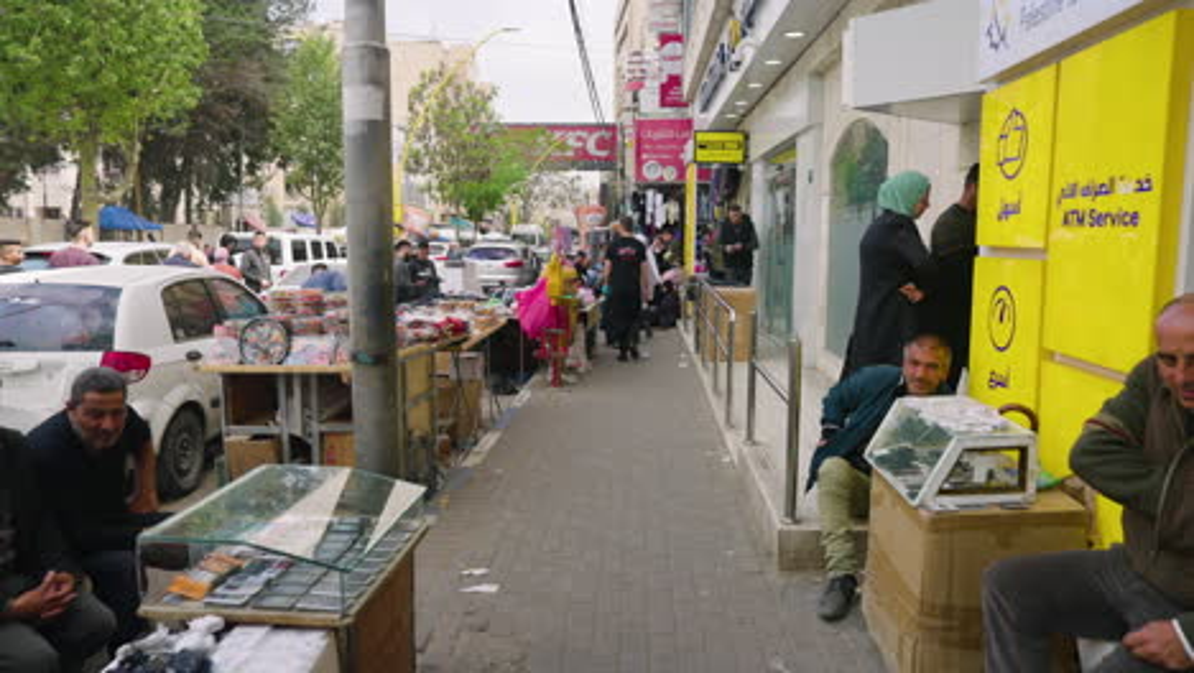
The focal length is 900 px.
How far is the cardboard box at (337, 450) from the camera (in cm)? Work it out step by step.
Edge pixels: (338, 431), (338, 466)
Real size ≈ 23.5 cm
Size in the image = 466 - 431 = 35 px
Distance = focal length · real size / size in the image = 900 · 23.5 / 35 = 604.3 cm
